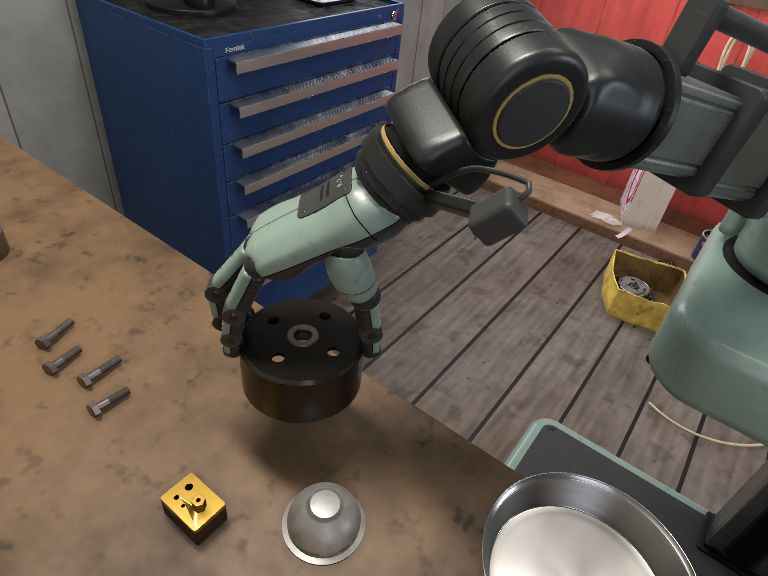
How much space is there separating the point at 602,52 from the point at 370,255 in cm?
169.3

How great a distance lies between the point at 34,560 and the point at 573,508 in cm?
40.0

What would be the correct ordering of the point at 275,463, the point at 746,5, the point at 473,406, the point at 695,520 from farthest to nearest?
1. the point at 746,5
2. the point at 473,406
3. the point at 695,520
4. the point at 275,463

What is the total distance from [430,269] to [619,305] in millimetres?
724

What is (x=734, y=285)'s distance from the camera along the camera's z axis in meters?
0.617

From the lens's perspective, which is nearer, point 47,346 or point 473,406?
point 47,346

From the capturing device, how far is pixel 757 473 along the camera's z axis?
1017 millimetres

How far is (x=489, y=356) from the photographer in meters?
1.830

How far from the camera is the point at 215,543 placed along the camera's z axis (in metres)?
0.397

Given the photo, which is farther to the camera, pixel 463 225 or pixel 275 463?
pixel 463 225

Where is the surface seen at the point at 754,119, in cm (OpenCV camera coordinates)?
(24.8, -11.3, 36.2)

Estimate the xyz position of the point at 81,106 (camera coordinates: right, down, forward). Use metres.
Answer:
(-0.769, -0.461, 1.373)

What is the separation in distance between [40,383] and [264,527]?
0.837 ft

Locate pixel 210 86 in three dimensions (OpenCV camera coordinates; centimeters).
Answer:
(-35.5, -41.2, 110.6)

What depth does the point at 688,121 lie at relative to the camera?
35.1cm

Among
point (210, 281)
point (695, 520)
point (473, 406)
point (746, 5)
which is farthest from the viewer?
point (746, 5)

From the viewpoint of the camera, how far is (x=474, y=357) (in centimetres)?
181.9

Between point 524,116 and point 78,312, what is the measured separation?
50.0cm

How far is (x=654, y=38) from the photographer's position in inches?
94.55

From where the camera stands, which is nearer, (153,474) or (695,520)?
(153,474)

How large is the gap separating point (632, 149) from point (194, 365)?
1.384 feet

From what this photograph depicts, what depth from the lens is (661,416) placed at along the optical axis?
1700 mm

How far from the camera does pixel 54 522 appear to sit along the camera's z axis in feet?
1.304
